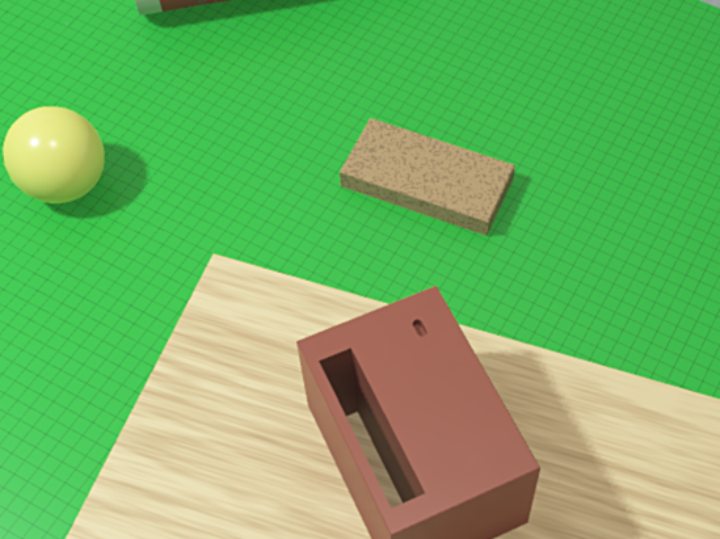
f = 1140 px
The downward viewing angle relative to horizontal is 56 deg.
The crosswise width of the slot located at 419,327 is 0.2 in.
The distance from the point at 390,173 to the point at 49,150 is 7.8 in.
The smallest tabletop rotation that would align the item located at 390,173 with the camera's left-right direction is 24 deg.
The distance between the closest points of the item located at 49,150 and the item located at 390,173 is 5.5 in.
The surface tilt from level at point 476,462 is 0 deg.
